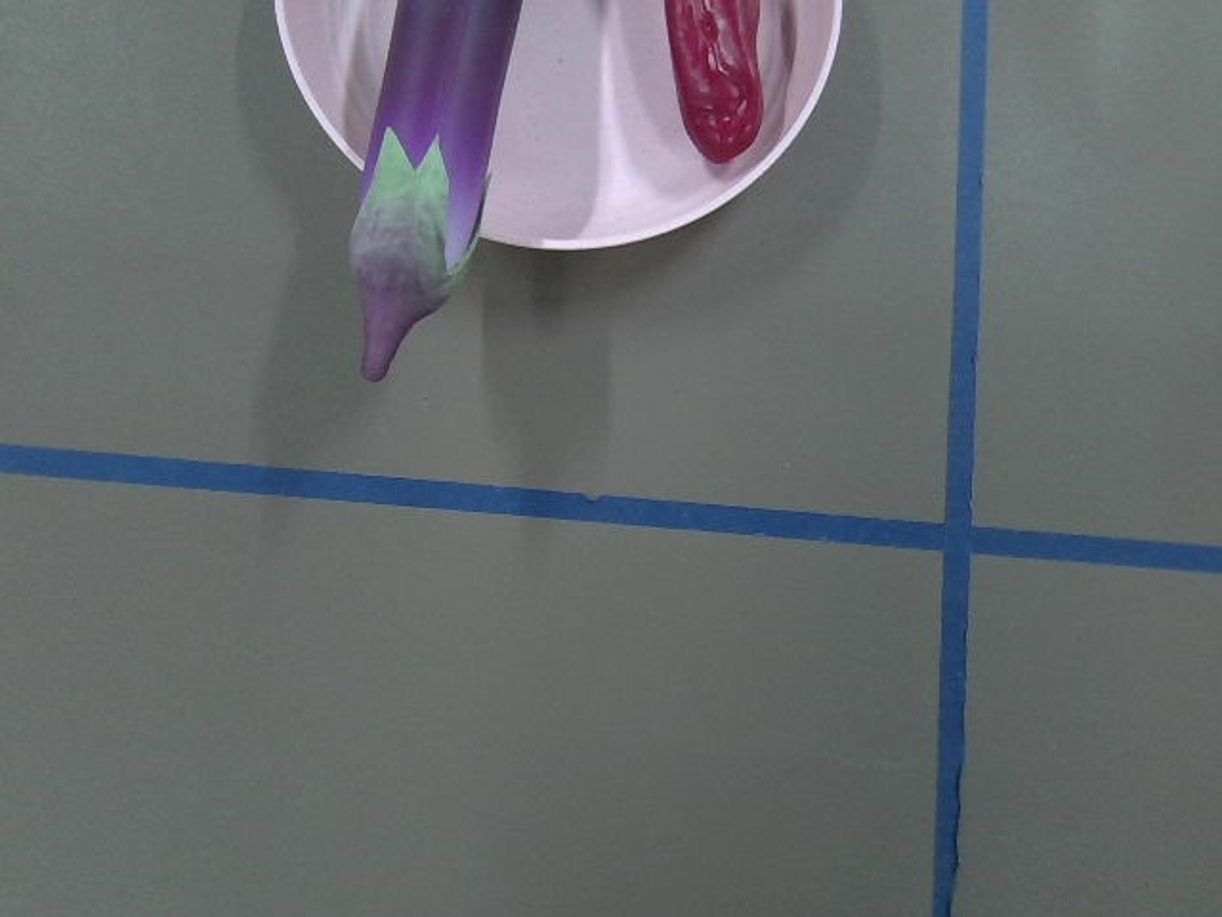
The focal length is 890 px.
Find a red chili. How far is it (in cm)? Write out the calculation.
Pixel: (711, 33)
Edge pixels: (675, 82), (761, 78)
Apparent size = √((761 − 675)² + (82 − 78)²) = 86 px
Physical size ≈ 3.0 cm
Distance = focal length × physical size / apparent size = 890 × 3.0 / 86 = 31.0 cm
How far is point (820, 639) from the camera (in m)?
0.318
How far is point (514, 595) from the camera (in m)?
0.314
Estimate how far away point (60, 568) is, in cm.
30.7
